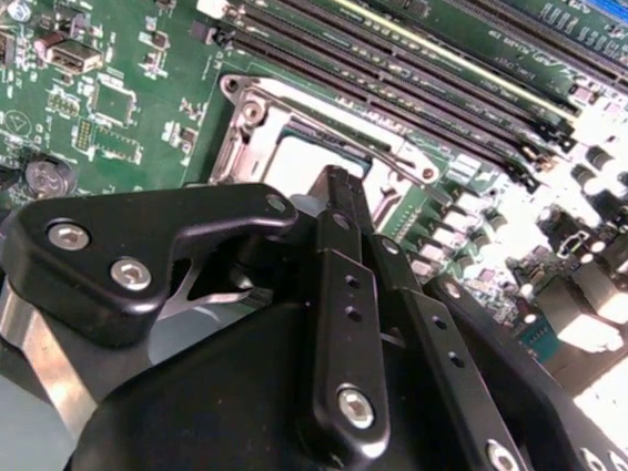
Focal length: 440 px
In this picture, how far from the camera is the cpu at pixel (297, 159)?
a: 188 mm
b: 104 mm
a
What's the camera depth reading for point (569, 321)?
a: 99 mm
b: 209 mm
b
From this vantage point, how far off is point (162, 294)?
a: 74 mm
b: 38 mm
a
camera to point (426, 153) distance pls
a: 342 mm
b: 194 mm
b
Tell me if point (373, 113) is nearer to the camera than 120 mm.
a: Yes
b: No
b
